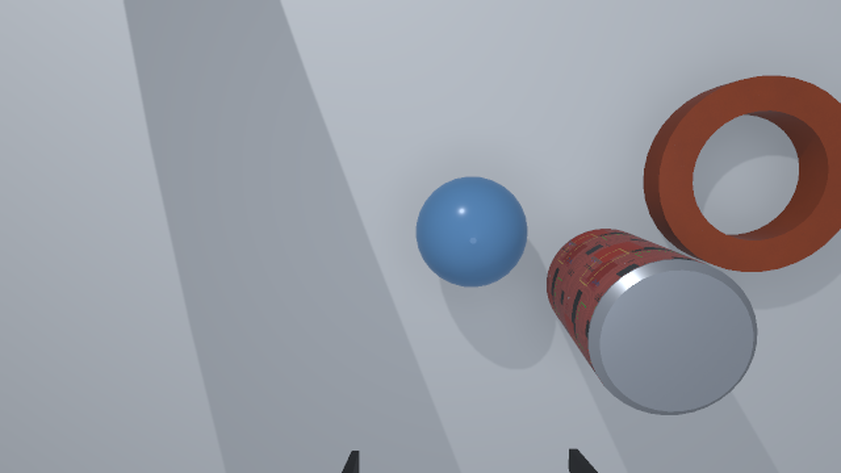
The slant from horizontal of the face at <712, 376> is 0°.
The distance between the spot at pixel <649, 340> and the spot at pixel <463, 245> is 10.0 centimeters.
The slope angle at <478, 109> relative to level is 0°.
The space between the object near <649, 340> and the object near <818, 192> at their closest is 1.3 centimeters.
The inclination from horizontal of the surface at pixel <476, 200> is 40°.
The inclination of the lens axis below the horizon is 80°.
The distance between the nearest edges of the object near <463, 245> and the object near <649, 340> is 2.6 centimeters.
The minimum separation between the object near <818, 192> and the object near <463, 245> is 8.2 centimeters.
